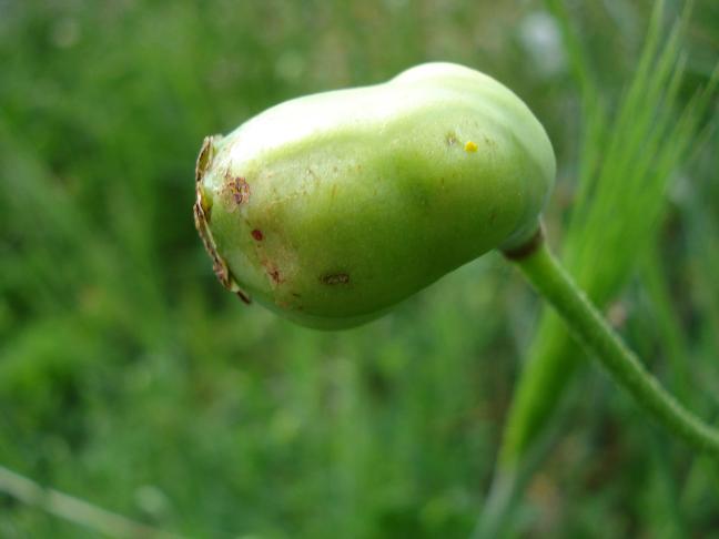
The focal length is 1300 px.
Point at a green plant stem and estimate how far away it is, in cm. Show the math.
Location: (613, 348)
Endpoints: (526, 255), (715, 457)
Size in the image = √((715 - 526)² + (457 - 255)²) = 277 px
Physical size ≈ 1.5 cm
Distance from the camera = focal length × physical size / size in the image = 1300 × 1.5 / 277 = 7.0 cm
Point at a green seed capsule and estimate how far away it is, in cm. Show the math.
Location: (371, 193)
Endpoints: (204, 240), (547, 140)
Size in the image = √((547 - 204)² + (240 - 140)²) = 357 px
Physical size ≈ 1.7 cm
Distance from the camera = focal length × physical size / size in the image = 1300 × 1.7 / 357 = 6.2 cm
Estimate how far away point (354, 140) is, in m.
0.060
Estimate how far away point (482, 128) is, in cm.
6.2
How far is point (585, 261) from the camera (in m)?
0.082
